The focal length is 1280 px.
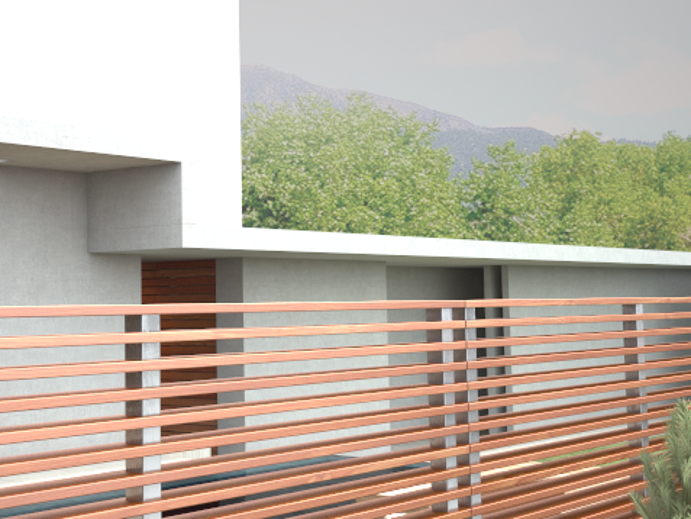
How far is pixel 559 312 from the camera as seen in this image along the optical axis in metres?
23.9

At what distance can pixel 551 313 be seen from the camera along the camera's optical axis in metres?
23.6

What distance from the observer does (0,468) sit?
345 centimetres

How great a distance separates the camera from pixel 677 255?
24521 millimetres

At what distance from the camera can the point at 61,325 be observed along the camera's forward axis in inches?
557

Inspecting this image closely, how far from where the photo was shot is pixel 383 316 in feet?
63.2

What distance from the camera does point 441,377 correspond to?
537 centimetres

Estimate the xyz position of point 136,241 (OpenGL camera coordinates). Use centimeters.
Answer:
(-230, 20, -1401)

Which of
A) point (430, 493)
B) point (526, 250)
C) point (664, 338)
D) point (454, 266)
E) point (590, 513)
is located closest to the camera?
point (430, 493)

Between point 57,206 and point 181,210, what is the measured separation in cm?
157

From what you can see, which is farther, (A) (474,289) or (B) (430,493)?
(A) (474,289)

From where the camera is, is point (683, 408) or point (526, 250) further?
point (526, 250)

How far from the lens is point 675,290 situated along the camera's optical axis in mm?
28269

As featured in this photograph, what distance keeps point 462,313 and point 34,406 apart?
7.90ft

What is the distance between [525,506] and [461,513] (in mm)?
768

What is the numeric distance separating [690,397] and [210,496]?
25.8 metres

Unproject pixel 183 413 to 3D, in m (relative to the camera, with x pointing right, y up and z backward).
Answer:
(-0.51, -0.48, -4.04)

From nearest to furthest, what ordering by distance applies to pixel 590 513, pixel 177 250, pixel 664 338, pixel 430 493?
pixel 430 493 < pixel 590 513 < pixel 177 250 < pixel 664 338

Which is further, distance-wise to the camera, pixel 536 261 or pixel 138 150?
pixel 536 261

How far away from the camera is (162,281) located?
17892 millimetres

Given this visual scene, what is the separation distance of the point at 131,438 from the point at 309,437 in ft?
45.5

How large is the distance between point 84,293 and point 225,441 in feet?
34.7

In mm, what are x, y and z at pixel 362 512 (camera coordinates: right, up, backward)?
(58, -926, -4802)
